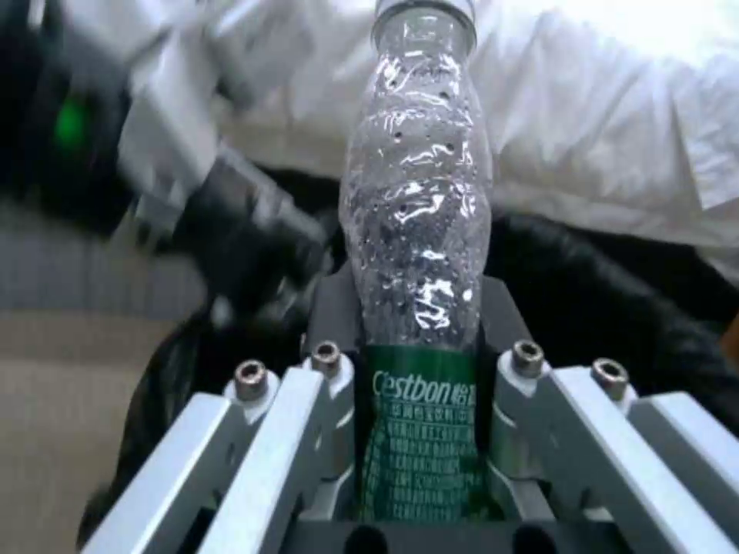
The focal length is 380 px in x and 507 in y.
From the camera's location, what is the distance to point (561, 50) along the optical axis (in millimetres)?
540

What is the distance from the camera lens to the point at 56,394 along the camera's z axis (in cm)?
52.8

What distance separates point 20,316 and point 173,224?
686 millimetres

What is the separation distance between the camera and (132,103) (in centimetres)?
12.1

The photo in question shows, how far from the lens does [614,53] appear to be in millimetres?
567

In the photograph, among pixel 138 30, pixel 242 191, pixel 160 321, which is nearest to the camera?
pixel 138 30

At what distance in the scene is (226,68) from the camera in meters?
0.140

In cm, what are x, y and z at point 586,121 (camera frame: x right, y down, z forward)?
(33.1, -18.2, 57.2)

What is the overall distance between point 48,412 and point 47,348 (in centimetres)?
10.7

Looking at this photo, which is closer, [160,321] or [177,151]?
[177,151]

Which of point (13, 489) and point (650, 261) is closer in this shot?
point (13, 489)

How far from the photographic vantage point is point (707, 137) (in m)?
0.592

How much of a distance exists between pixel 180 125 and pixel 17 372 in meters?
0.620

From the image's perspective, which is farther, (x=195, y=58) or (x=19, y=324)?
(x=19, y=324)

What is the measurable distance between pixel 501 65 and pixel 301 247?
461mm

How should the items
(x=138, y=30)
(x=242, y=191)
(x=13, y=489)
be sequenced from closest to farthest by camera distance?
(x=138, y=30)
(x=242, y=191)
(x=13, y=489)

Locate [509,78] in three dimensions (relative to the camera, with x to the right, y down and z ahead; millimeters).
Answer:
(196, -213, 524)

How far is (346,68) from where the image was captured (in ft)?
1.513

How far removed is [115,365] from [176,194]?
57.9 cm

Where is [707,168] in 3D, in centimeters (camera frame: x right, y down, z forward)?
(53.8, -13.4, 59.6)

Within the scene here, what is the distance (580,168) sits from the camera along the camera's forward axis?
59.5cm

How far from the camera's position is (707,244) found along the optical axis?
2.238 ft

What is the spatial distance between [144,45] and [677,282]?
3.154 feet
